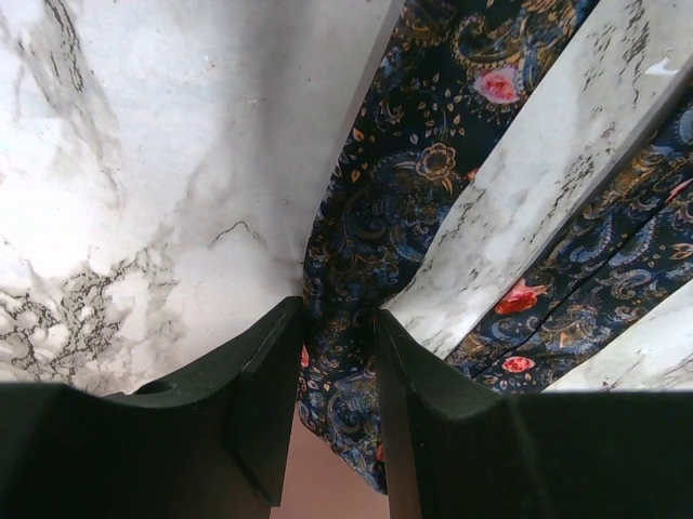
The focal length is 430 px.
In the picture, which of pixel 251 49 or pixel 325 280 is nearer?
pixel 251 49

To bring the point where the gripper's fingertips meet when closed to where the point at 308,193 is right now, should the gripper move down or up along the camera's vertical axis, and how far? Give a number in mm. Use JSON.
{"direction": "up", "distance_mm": 39}

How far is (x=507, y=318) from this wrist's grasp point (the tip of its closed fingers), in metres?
0.063

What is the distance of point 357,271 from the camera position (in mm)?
128

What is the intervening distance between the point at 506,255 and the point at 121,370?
17.8 cm

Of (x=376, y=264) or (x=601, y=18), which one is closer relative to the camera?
(x=601, y=18)

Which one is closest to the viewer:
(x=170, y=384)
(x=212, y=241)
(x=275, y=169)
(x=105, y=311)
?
(x=170, y=384)

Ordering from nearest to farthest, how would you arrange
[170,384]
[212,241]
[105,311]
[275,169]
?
1. [170,384]
2. [275,169]
3. [212,241]
4. [105,311]

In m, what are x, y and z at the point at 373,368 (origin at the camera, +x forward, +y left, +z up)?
(0.159, -0.009, -0.039)

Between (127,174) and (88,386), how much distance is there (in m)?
0.149

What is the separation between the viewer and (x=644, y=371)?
0.589 ft

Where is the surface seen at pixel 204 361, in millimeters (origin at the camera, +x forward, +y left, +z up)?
(91, 31, -21)

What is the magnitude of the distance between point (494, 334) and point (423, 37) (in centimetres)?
11.0

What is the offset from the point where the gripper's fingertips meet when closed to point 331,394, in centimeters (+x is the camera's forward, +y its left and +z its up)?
(1.6, 0.0, -3.2)

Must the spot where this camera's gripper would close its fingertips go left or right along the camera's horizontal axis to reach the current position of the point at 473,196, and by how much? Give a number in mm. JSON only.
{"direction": "right", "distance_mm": 40}

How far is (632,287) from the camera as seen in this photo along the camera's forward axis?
0.431ft

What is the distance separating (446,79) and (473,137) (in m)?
0.016

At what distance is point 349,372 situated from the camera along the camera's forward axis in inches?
6.19

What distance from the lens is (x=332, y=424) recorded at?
0.174 meters

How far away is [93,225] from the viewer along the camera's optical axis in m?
0.131

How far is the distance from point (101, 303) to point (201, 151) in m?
0.087

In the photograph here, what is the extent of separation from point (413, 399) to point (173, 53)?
8.7cm

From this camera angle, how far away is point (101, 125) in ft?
0.345

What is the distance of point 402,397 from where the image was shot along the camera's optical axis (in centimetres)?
6.9

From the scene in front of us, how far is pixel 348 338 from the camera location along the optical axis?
5.73 inches

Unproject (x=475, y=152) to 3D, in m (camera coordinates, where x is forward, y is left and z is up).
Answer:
(0.104, -0.031, 0.028)

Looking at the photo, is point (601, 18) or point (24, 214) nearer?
point (601, 18)
